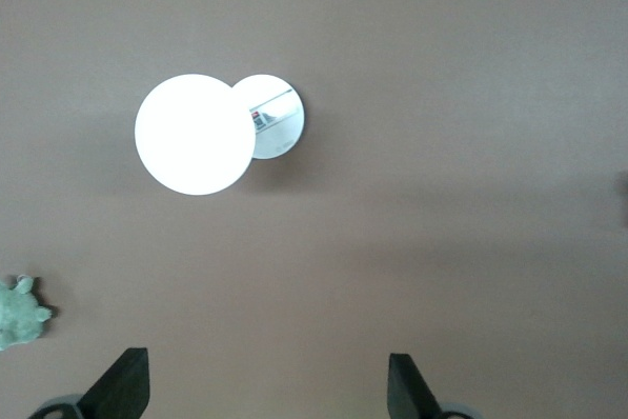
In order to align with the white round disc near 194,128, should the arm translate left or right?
left
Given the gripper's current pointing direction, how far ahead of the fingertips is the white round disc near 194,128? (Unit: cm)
25.1 centimeters
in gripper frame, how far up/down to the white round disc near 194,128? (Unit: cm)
13.3 centimeters up
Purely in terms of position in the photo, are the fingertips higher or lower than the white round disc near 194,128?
lower
